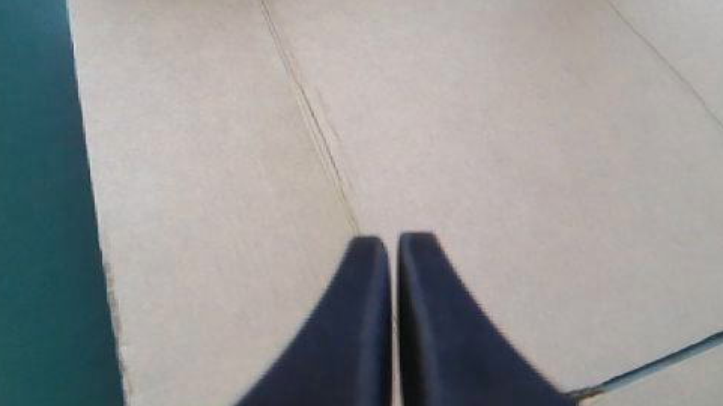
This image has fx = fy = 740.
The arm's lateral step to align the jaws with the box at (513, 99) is 2.5 inches right.
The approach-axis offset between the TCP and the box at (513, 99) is 9.3 inches.
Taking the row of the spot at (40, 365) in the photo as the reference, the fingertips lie above it.
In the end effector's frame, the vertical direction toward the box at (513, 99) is down.
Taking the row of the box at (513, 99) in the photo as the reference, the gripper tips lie below it.
